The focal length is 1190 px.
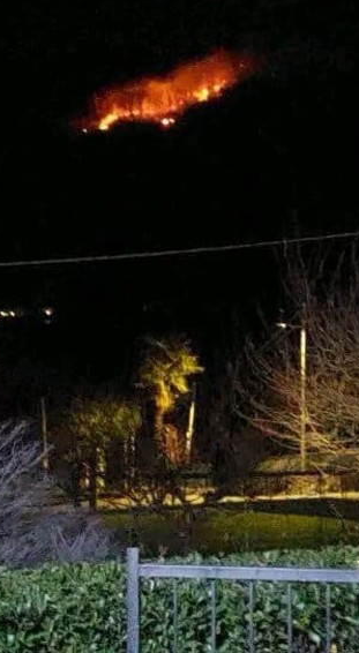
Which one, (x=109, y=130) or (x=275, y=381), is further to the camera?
(x=109, y=130)

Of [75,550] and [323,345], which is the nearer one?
[75,550]

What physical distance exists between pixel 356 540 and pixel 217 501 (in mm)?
5167

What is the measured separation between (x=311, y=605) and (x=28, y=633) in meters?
1.12

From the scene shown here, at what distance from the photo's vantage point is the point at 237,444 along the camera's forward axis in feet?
82.0

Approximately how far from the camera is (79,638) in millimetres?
4668

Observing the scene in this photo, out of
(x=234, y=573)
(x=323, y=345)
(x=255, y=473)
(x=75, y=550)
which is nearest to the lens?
(x=234, y=573)

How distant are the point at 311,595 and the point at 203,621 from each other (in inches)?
17.5

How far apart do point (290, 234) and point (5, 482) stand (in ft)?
47.2

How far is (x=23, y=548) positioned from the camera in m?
10.1

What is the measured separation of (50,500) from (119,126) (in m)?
17.0

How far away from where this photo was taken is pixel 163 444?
2498 cm

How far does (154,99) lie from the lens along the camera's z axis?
2844cm

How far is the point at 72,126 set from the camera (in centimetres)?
2711

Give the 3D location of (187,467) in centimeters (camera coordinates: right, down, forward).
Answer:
(16, 286, 2430)

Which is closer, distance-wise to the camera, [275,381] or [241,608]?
[241,608]

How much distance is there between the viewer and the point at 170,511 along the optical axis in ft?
73.5

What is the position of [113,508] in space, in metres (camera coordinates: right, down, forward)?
(-1.25, 3.46, 22.91)

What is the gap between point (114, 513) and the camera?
22345 mm

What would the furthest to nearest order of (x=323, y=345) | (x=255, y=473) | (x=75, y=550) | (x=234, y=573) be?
1. (x=255, y=473)
2. (x=323, y=345)
3. (x=75, y=550)
4. (x=234, y=573)

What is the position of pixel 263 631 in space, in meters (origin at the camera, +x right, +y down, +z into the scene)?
(0.34, 1.21, 4.80)

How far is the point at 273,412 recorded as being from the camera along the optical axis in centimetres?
1658

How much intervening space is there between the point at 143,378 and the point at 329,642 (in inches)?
968
